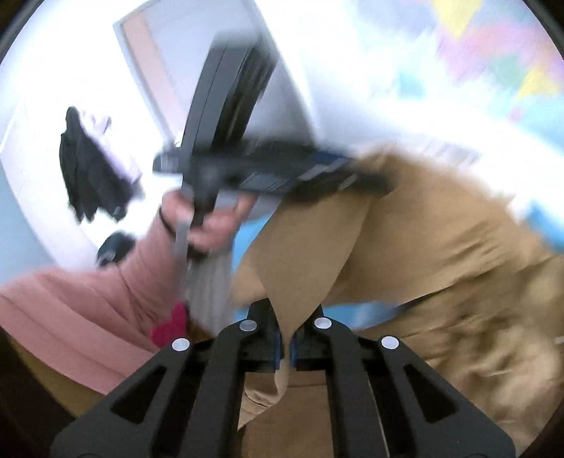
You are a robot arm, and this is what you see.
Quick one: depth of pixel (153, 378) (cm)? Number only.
5
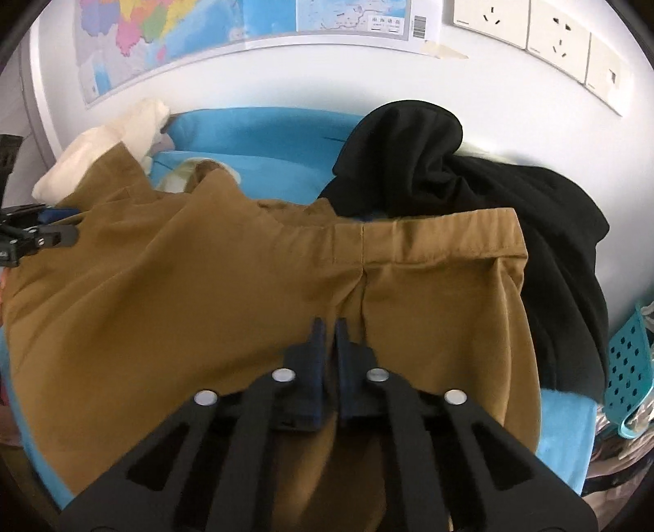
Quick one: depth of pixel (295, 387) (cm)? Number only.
7
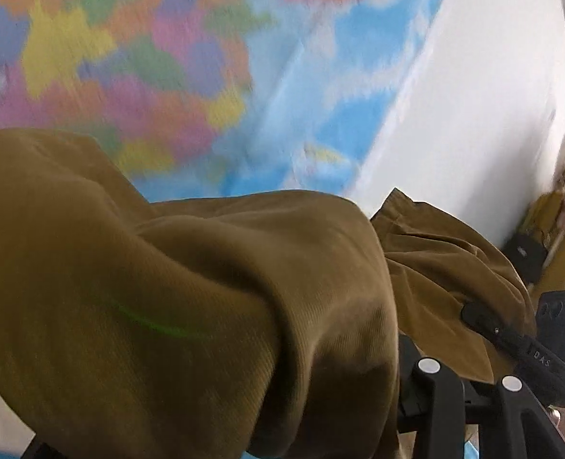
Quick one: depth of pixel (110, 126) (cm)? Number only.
30
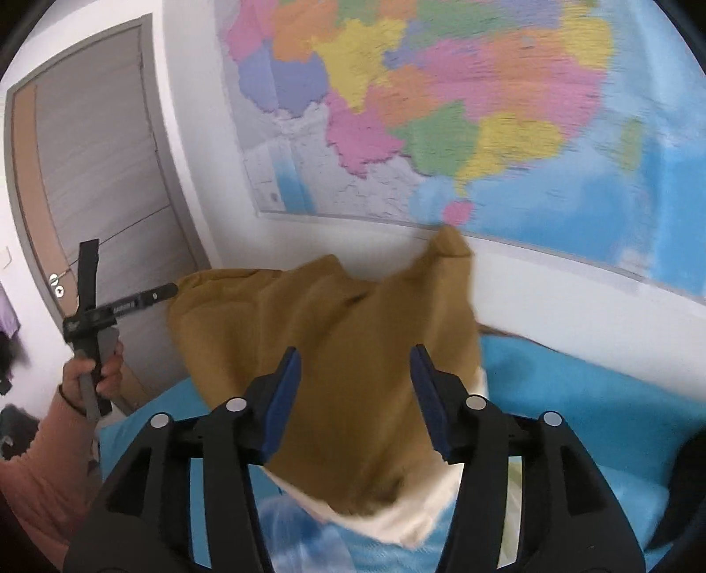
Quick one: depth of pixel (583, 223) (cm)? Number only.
15
